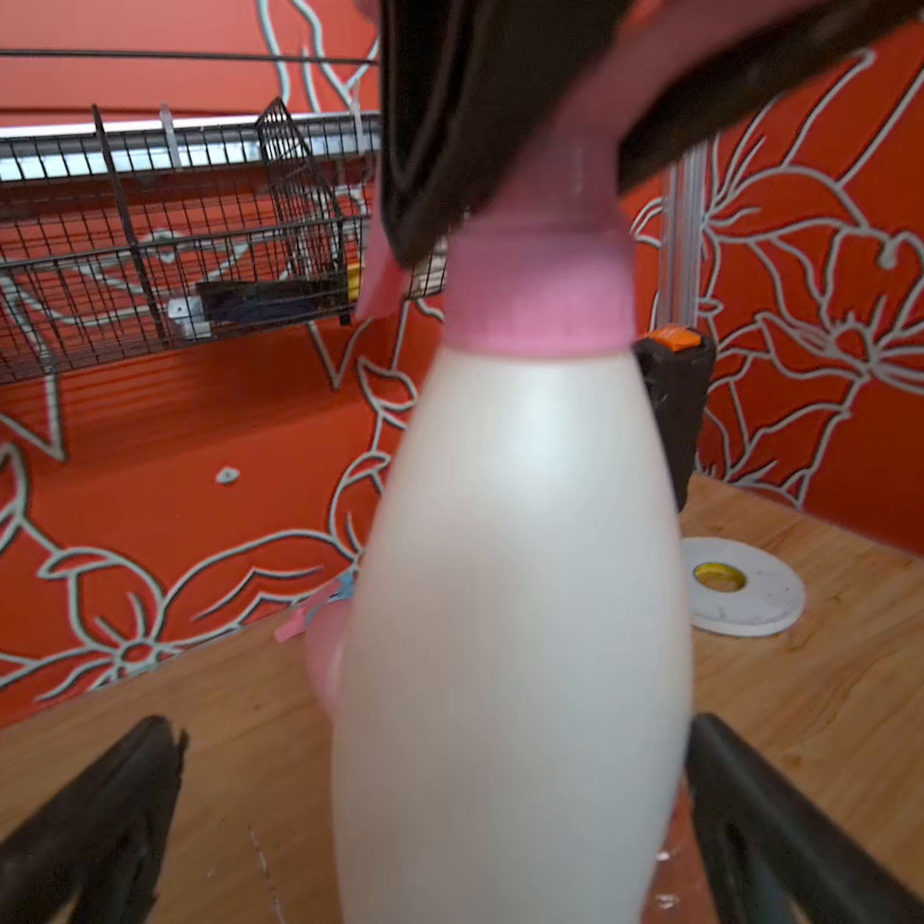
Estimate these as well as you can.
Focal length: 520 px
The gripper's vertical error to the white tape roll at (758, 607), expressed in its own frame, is 205 millimeters down.
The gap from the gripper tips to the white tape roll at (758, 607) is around 415 millimeters.
